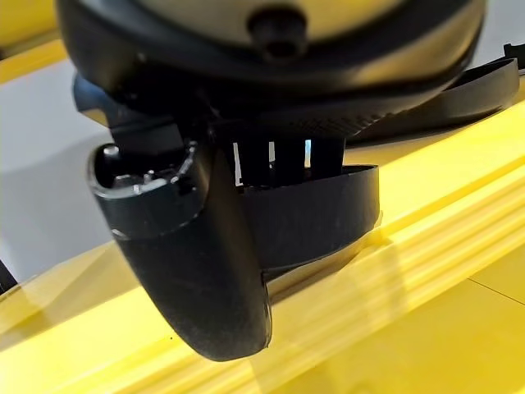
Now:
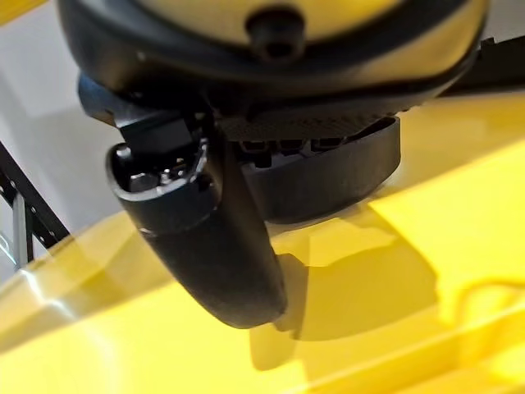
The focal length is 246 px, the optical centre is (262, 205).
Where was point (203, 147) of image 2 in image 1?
on the gripper
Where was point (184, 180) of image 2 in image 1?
moved
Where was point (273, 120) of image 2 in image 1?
on the gripper
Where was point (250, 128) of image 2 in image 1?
on the gripper
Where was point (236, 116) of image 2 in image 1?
on the gripper
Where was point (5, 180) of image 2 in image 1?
out of view
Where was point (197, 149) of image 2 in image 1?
on the gripper
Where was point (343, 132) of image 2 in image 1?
on the gripper
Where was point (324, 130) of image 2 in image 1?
on the gripper
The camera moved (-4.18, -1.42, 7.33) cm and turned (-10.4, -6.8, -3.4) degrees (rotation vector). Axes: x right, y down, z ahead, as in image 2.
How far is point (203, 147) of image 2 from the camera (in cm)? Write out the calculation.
In image 1: it moves with the camera, so can't triangulate
Estimated depth ≈ 5.7 cm
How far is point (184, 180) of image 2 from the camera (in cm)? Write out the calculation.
In image 1: it moved, so can't triangulate
Estimated depth ≈ 5.3 cm
